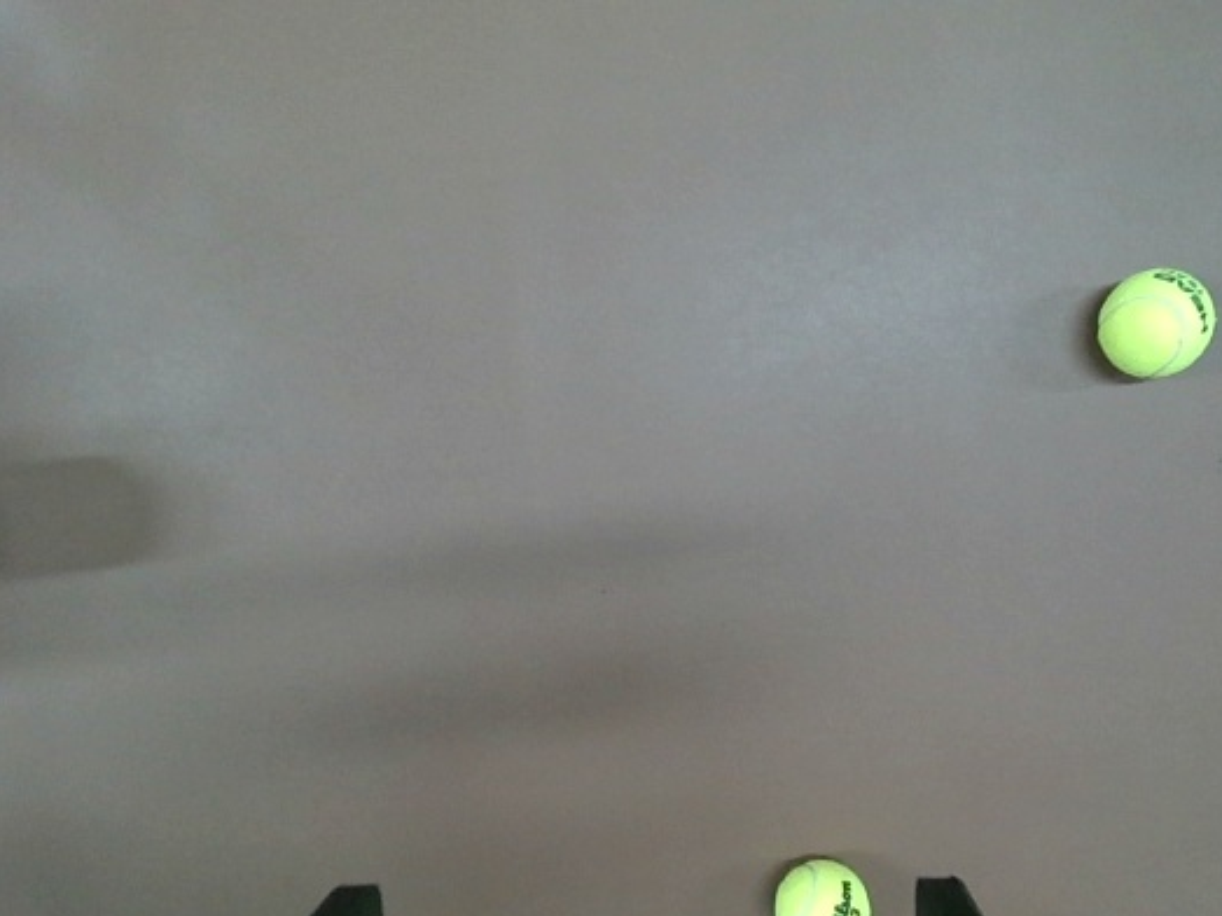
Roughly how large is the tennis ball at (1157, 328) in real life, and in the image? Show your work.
Actual size ≈ 6.4 cm
Edge pixels: (1157, 269), (1157, 377)
Apparent size = 377 − 269 = 108 px
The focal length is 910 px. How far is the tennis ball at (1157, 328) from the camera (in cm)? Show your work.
Depth = focal length × actual size / apparent size = 910 × 6.4 / 108 = 53.9 cm
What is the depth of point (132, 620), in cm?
64.6
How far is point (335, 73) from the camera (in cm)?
57.6
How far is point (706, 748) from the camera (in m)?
0.654
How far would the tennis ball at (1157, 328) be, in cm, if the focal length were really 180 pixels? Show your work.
Depth = focal length × actual size / apparent size = 180 × 6.4 / 108 = 10.7 cm
